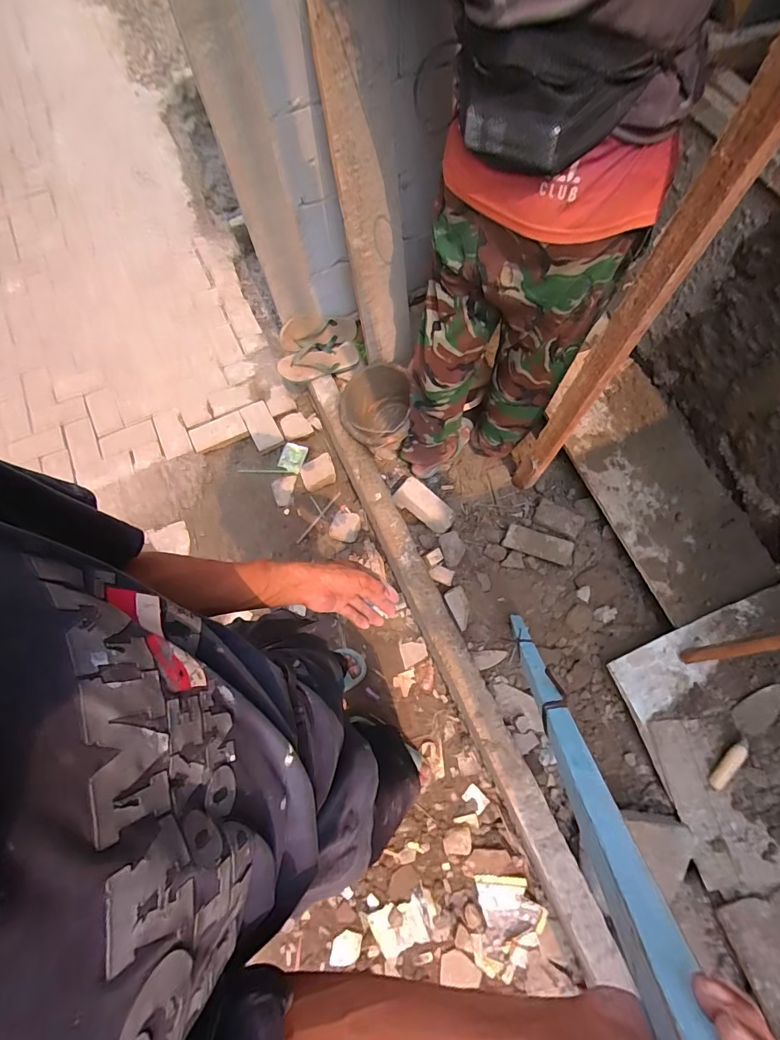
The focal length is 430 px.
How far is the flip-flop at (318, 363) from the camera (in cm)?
150.3
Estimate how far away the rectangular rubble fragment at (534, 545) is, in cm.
134.9
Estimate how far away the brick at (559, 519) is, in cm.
137.4
